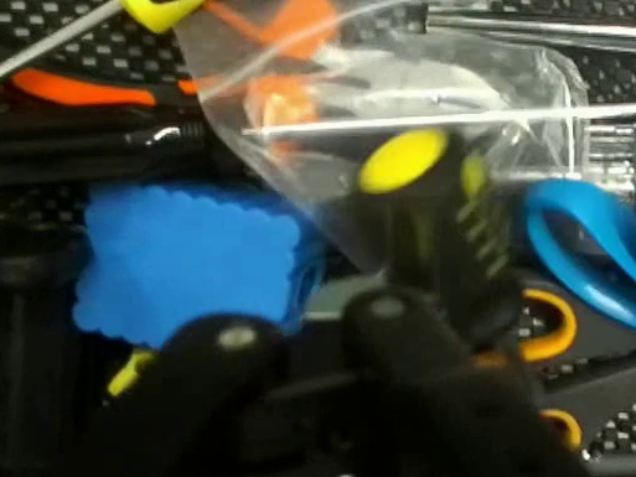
What's the camera depth reading for the blue block at x=187, y=263? Report lengths in inches. Tell me briefly.

From where the picture was taken, the blue block at x=187, y=263 is about 11.7 inches away.

So how far away from us is the point at x=182, y=367 in this picture? Report lengths in inches. Tell me briefly.

In this image, the depth of the point at x=182, y=367 is roughly 4.5 inches.

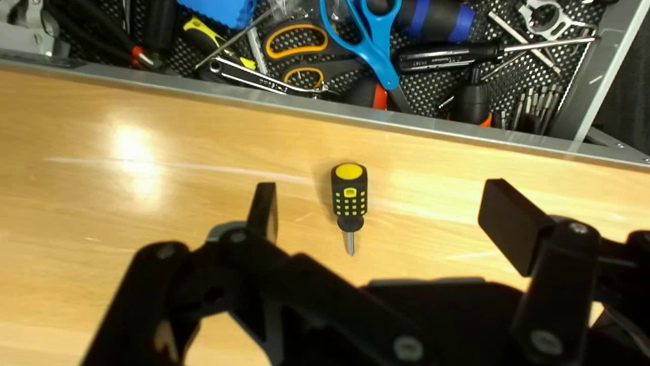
What's the camera depth reading for the point at x=342, y=22? Report lengths in inches. Tell me briefly.

From where the picture was taken, the point at x=342, y=22 is about 15.4 inches away.

So how far away from us is the chunky handle at x=350, y=195 in this picture? Report lengths in inches. Tell me briefly.

In this image, the depth of the chunky handle at x=350, y=195 is roughly 13.0 inches.

